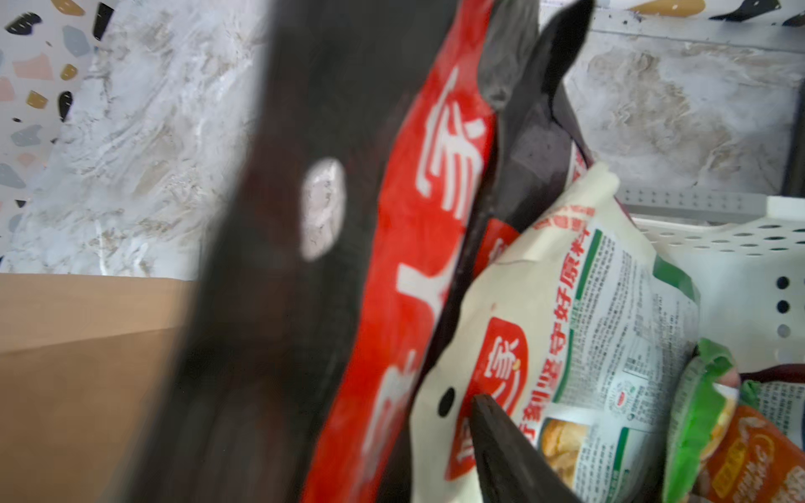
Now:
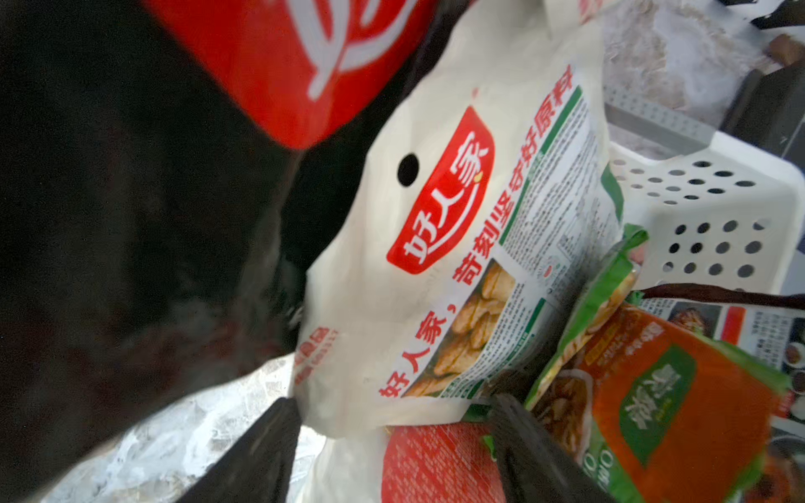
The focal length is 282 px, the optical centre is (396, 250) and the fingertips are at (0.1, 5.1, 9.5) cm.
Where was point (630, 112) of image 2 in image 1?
[653, 205]
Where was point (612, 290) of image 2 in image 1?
[711, 424]
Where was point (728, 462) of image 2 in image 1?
out of view
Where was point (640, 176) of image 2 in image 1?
[699, 240]
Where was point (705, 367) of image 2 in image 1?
out of view
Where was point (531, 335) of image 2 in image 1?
[624, 471]
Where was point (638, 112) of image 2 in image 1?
[662, 202]
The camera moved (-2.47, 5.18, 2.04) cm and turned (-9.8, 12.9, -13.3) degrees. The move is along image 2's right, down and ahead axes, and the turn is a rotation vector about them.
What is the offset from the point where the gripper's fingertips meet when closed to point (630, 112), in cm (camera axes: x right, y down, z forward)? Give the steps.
In image 1: (653, 205)
Lens distortion: small
Without the rotation = (653, 205) rotated by (9.8, -12.9, 13.3) degrees = (567, 212)
Parallax in y = 212 - 112 = 100 px
Pixels from centre = 212 - 250 = -38 px
Depth = (focal length * move down - pixels from centre * move ahead) / parallax = (282 * 5.18 - (-38) * 2.04) / 100 = (1460.76 - (-77.52)) / 100 = 1538.28 / 100 = 15.4 cm
Right of the camera ≈ 12.8 cm
Down from the camera ≈ -7.1 cm
Offset = (right, down, depth) - fingertips = (12.8, -7.1, 15.4) - (0.1, 5.1, 9.5) = (12.7, -12.2, 5.9) cm
Between the fingers? no
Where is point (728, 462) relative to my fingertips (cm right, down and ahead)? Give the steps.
In image 1: out of view, so can't triangulate
Estimated depth ≈ 9.1 cm
Right of the camera ≈ 10.7 cm
Down from the camera ≈ 6.4 cm
Offset = (right, down, depth) - fingertips = (10.7, 6.4, 9.1) - (0.1, 5.1, 9.5) = (10.6, 1.3, -0.4) cm
Between the fingers? no
